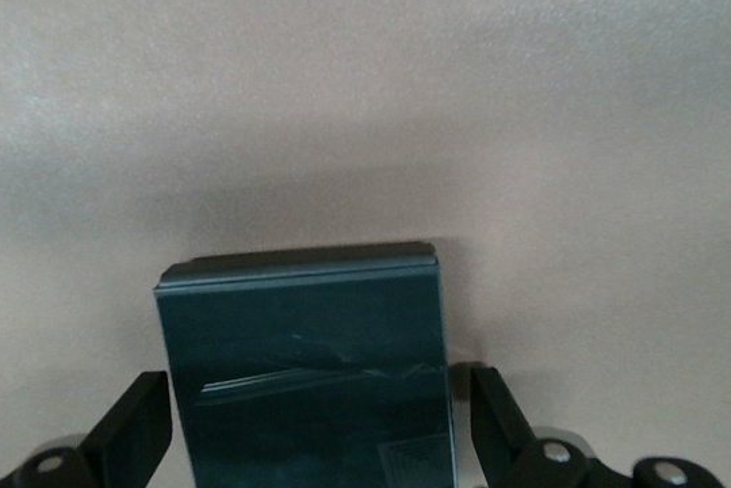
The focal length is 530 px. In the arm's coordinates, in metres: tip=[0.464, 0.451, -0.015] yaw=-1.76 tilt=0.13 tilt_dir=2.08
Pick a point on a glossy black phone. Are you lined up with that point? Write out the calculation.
Glossy black phone: at (305, 377)
Where the gripper would land: (320, 380)
Gap right in the picture: about 0.001 m
Gap up in the picture: about 0.018 m
Picture right, in the arm's axes = (cos(yaw), sin(yaw)) = (cos(-1.76), sin(-1.76)) = (-0.188, -0.982)
Picture up, in the arm's axes = (-sin(yaw), cos(yaw)) = (0.982, -0.188)
Move = gap right * picture right + gap up * picture up = 0.001 * (-0.188, -0.982) + 0.018 * (0.982, -0.188) = (0.017, -0.004) m
Target = tip + move = (0.464, 0.451) + (0.017, -0.004) = (0.481, 0.447) m
Length of the move = sqrt(0.017^2 + (-0.004)^2) = 0.017 m
Lined up (within 0.02 m)? 0.017 < 0.02, so yes
